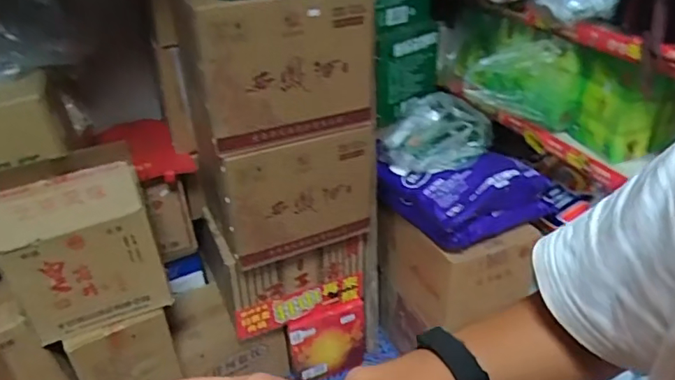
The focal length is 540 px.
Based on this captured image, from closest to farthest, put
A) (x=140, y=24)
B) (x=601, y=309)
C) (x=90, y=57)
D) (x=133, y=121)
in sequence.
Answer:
(x=601, y=309), (x=140, y=24), (x=90, y=57), (x=133, y=121)

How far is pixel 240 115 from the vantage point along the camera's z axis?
3.928ft

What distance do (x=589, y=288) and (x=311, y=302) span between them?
137.0 cm

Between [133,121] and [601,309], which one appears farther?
[133,121]

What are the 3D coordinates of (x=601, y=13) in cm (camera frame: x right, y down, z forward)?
(56.0, -37.4, 113.8)

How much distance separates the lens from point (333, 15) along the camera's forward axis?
1157 mm

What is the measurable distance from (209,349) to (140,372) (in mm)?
281

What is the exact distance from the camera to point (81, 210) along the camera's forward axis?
1.12m

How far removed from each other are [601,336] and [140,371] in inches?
49.77

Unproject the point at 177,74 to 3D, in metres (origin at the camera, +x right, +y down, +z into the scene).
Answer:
(-0.422, -0.304, 1.412)

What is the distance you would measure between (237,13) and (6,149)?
77.5cm

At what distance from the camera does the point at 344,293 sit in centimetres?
170.6

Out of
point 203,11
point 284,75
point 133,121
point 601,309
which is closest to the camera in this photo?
point 601,309

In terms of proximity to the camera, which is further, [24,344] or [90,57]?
[90,57]

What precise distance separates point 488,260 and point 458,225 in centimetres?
16.1

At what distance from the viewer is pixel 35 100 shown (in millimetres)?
1217

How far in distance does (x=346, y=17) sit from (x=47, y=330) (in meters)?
0.98

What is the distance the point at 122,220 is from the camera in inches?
46.55

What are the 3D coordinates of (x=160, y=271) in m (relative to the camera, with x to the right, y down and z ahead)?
(-0.427, 0.196, 1.293)

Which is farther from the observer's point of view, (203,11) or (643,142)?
(643,142)

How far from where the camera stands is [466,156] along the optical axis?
4.634 feet

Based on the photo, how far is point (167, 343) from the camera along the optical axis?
139.3 cm

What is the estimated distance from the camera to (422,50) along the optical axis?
1.69 metres
